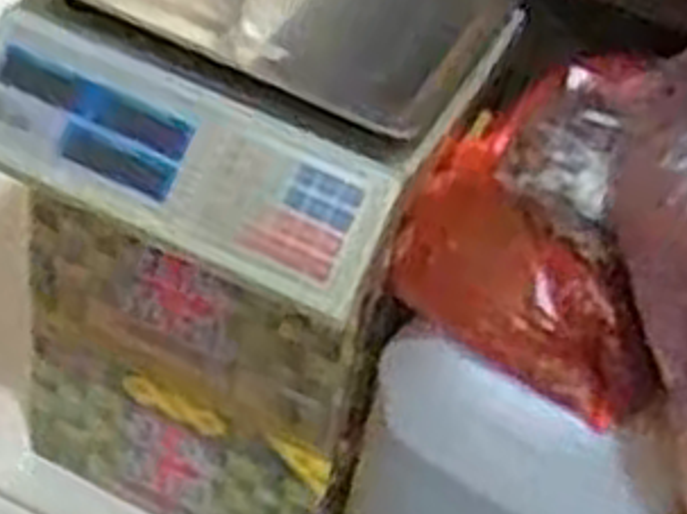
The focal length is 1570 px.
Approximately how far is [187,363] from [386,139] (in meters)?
0.326

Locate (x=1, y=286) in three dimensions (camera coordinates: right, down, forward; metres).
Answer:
(-0.364, 0.032, 1.653)

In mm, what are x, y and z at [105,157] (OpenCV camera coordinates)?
(-169, -71, 1104)

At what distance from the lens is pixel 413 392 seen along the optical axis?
1152 millimetres

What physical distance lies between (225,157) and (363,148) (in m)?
0.098

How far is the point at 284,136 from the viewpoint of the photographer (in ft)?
3.544

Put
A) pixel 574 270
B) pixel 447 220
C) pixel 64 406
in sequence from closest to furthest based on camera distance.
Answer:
1. pixel 574 270
2. pixel 447 220
3. pixel 64 406

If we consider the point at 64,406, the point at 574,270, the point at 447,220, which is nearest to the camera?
the point at 574,270

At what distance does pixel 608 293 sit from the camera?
41.08 inches

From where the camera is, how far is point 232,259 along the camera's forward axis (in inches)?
43.09

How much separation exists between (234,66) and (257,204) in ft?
0.327

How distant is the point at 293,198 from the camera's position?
1.087 metres

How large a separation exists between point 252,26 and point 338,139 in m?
0.136

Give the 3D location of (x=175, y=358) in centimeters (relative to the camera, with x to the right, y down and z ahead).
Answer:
(-14.1, 8.6, 131.5)

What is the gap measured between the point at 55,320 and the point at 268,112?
1.224 feet

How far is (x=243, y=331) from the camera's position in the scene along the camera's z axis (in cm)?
124.9

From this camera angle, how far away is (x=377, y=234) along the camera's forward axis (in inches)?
42.75

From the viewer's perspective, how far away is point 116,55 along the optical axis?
1.105 metres

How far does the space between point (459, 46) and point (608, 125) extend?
0.129 metres

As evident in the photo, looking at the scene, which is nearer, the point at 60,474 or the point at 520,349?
the point at 520,349

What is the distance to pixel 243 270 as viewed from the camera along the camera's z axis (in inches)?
43.22

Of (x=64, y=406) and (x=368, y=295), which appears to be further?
(x=64, y=406)

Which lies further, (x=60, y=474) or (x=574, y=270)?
(x=60, y=474)
